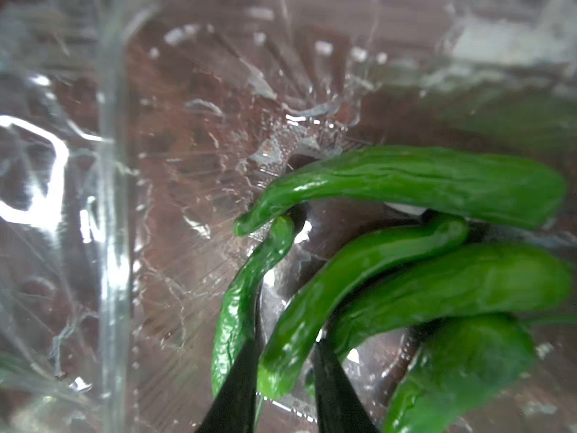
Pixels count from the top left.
- How far does point (76, 123) lie from the point of view of this shot?
- approx. 121mm
- Can you tell if point (353, 366) is more than 80mm away from the camera? True or false?
- true
- Does the camera see point (144, 278) from a shorter distance than point (64, 397)? True or false?
- true
- Guess how far point (410, 171) is from the lens.
- approx. 74mm
- Which one is more distant from the lens: point (8, 193) or point (51, 75)?
- point (8, 193)
- How distant is point (144, 278) from point (8, 193)?
- approx. 105mm
